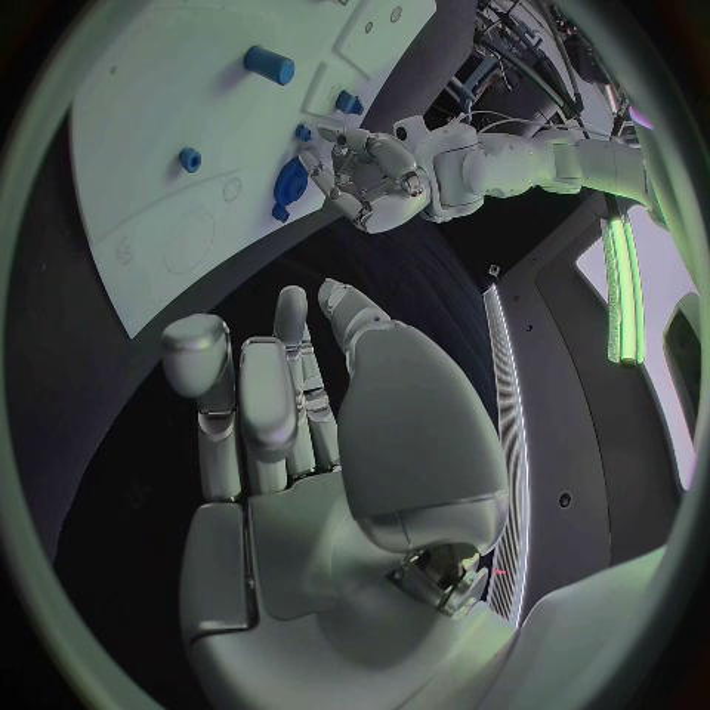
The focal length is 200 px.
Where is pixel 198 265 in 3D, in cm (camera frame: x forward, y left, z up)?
(17.3, 16.5, 7.8)

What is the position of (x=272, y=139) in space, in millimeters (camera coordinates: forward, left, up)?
(153, 81, 181)

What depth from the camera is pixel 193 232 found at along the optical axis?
143 millimetres

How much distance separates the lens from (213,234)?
0.553ft

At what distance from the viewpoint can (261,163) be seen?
6.43 inches

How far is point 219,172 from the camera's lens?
12.8 centimetres

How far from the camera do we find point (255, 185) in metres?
0.178

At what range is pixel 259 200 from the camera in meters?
0.199

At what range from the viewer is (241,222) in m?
0.196

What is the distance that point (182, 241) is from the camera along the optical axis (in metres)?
0.136

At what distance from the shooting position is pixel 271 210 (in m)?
0.231
